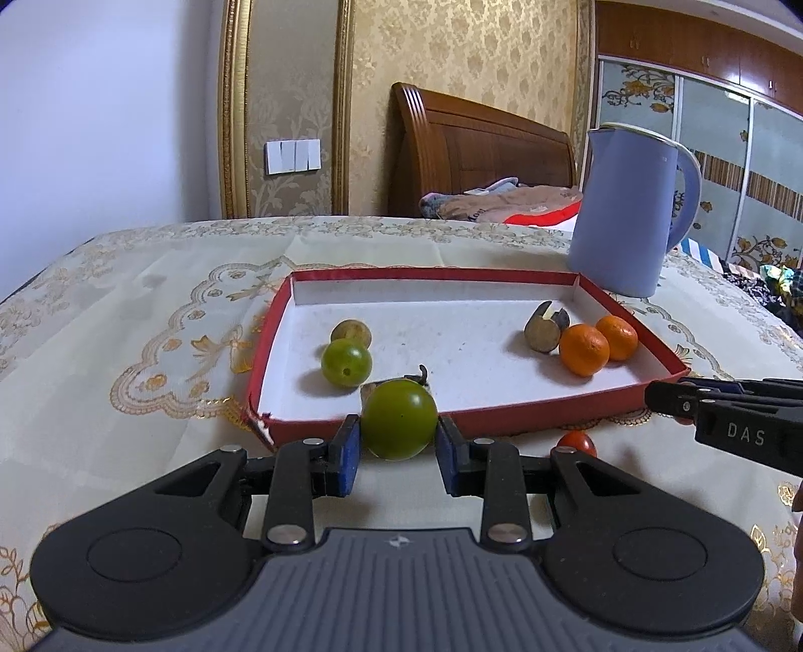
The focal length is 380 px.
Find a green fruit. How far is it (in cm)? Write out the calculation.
Location: (400, 413)
Opposite edges: (386, 459), (412, 381)
Span in the image = √((412 − 386)² + (459 − 381)²) = 82 px
True span ≈ 3.3 cm
Distance = focal length × true span ÷ span in the image = 380 × 3.3 ÷ 82 = 15.3 cm
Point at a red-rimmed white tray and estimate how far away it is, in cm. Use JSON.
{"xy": [455, 322], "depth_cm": 34.4}
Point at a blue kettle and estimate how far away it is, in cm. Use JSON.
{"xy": [623, 236], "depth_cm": 42.8}
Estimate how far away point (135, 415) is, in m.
0.212
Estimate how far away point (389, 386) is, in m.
0.149
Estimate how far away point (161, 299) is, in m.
0.357
